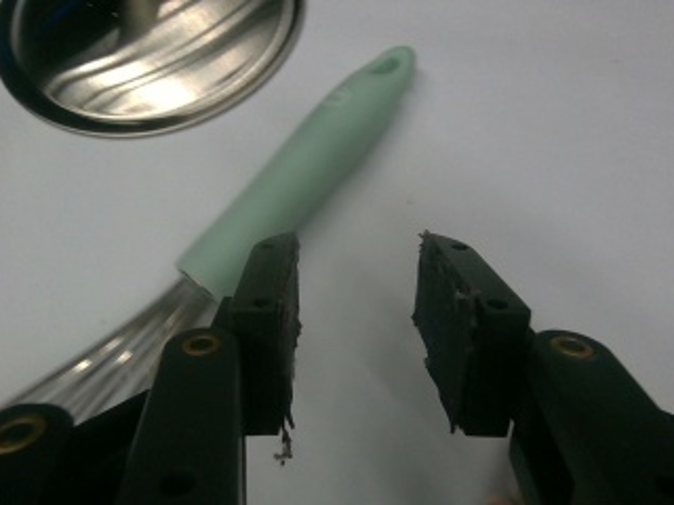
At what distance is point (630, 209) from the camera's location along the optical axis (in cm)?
17.4

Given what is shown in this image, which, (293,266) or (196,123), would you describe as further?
(196,123)

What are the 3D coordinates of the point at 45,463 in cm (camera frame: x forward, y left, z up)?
(4.9, 3.3, -2.4)

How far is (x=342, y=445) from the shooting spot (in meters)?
0.14

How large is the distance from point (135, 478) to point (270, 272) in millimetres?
45

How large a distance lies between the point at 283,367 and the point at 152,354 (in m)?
0.10

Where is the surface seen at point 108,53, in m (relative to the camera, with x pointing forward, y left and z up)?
(0.197, 0.101, 0.088)

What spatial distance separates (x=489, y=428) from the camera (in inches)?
3.07

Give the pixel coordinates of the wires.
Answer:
(110, 365)

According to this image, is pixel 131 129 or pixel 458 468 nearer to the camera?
pixel 458 468

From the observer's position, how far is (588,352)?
7.1 cm

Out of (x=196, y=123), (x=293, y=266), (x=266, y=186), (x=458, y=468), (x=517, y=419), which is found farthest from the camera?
(x=196, y=123)

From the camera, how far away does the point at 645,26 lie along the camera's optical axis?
20.4cm

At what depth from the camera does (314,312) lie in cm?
16.0

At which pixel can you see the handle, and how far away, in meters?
(310, 179), 0.167 meters

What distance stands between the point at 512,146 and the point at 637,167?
0.152 feet

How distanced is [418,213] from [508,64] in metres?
0.08

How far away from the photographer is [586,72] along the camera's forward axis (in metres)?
0.20

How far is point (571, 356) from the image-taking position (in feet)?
0.23
